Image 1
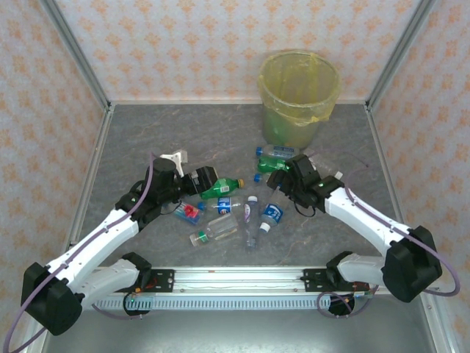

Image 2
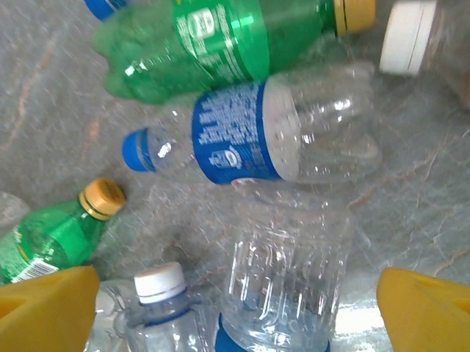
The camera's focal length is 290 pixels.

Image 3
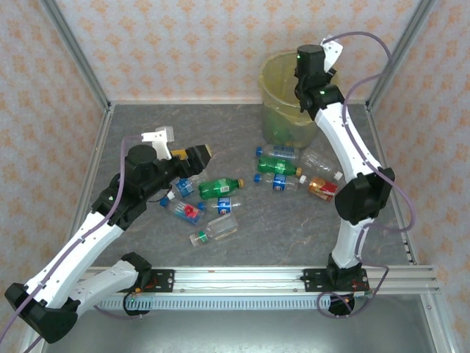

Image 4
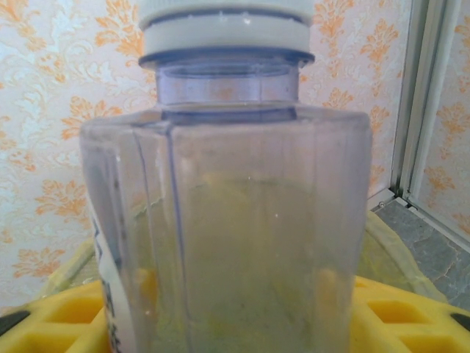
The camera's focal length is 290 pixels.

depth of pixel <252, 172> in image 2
Roughly 143 mm.
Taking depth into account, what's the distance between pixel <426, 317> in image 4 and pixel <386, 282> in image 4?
Looks like 127 mm.
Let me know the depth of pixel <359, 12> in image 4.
The camera is 339 mm from pixel <359, 12> in image 4.
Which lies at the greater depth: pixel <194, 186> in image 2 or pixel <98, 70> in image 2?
That's pixel <98, 70> in image 2.
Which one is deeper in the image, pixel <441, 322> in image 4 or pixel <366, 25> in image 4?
Pixel <366, 25> in image 4 is further.
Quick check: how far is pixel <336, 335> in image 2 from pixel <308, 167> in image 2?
115 mm or so.
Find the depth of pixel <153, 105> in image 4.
Approximately 296 mm.
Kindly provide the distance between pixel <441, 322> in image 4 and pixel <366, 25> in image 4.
I get 380 mm.
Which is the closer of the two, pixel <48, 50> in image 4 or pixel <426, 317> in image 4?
Pixel <426, 317> in image 4 is in front.
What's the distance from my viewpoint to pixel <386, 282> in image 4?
175 mm or so.
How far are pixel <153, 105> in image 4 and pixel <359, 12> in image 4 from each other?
It comes to 266 mm.
